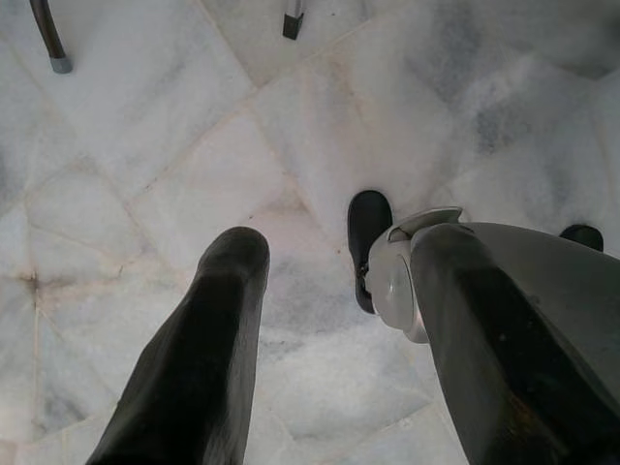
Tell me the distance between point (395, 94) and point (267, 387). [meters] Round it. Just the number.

0.51

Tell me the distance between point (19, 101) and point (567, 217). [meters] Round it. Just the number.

0.86

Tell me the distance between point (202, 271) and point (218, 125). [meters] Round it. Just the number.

0.55

